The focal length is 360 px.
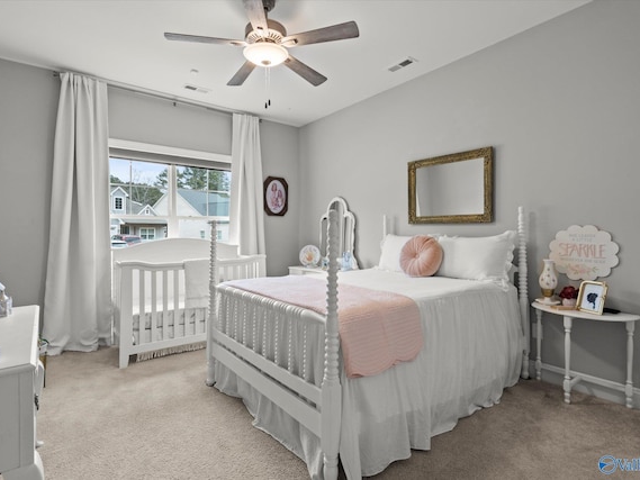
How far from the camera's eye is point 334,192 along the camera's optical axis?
4.43 meters

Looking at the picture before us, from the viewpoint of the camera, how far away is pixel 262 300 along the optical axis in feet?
6.47

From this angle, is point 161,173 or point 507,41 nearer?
point 507,41

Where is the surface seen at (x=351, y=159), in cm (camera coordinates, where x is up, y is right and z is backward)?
(95, 36, -418)

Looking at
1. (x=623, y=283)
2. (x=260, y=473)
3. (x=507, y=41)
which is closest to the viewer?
(x=260, y=473)

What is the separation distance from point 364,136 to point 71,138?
291 cm

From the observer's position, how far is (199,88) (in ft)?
11.6

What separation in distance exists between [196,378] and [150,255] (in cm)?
150

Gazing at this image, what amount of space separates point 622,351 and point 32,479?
300cm

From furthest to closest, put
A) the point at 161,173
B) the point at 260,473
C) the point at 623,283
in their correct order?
the point at 161,173
the point at 623,283
the point at 260,473

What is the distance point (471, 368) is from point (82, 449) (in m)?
2.12

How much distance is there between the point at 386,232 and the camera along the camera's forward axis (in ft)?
12.2

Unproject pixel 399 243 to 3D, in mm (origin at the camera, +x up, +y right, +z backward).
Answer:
(-30, 722, -3268)

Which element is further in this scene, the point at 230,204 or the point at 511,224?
the point at 230,204

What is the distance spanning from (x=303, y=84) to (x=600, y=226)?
8.82 feet

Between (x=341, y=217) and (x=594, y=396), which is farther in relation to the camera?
(x=341, y=217)

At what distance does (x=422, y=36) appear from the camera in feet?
8.82

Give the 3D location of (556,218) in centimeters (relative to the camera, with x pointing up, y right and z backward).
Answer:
(15, 164, -254)

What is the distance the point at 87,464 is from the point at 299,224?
144 inches

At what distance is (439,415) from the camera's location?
6.36 ft

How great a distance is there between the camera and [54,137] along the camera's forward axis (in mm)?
3180

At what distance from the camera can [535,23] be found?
257cm

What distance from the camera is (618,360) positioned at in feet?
7.54
